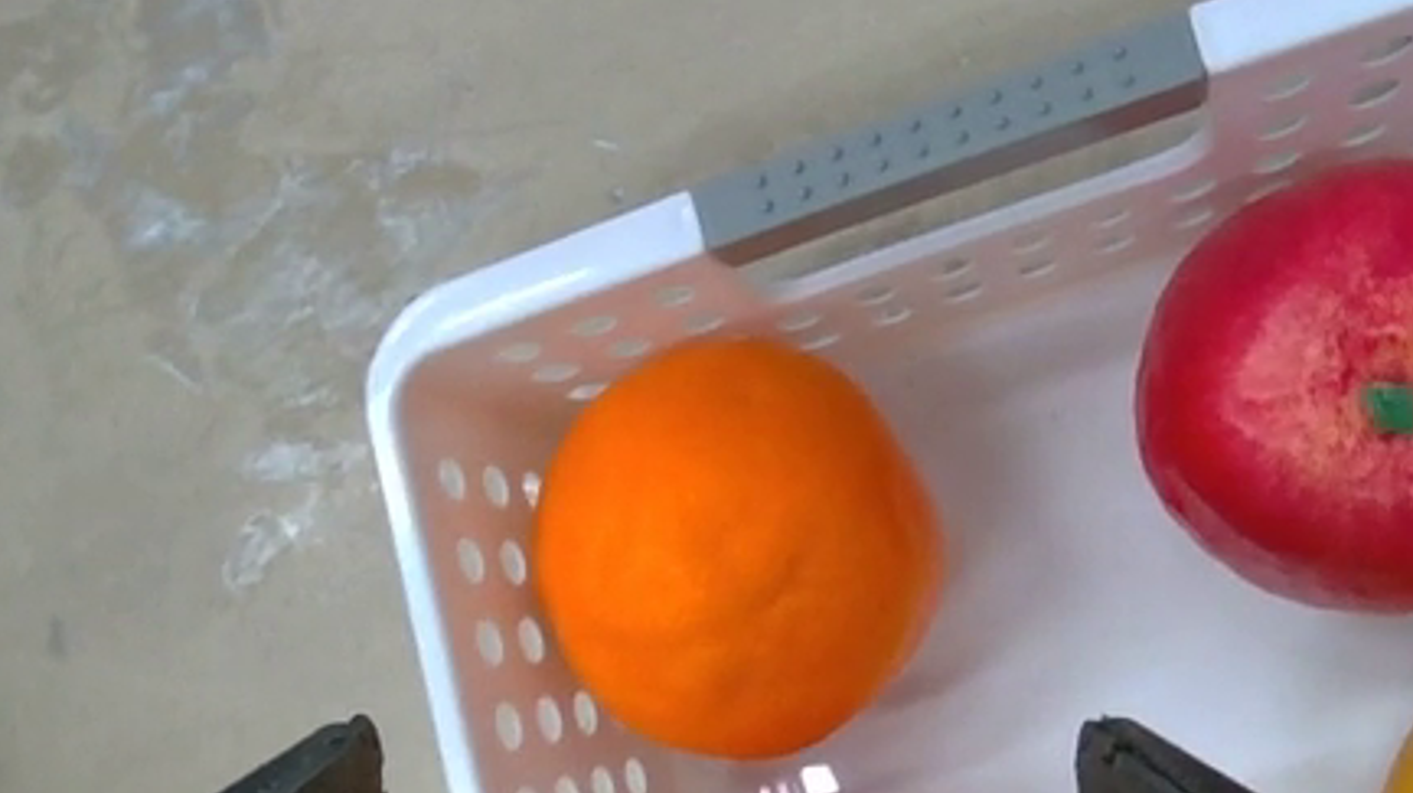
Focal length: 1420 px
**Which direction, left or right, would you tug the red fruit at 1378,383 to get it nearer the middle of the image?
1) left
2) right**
1

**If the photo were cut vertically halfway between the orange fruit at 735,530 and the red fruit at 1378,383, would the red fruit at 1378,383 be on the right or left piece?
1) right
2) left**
1

